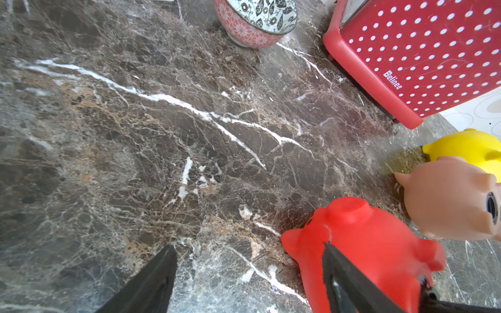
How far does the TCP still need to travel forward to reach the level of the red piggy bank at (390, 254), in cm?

1.9 cm

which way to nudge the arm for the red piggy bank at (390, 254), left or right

right

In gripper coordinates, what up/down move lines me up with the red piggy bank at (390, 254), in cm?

2.6 cm down

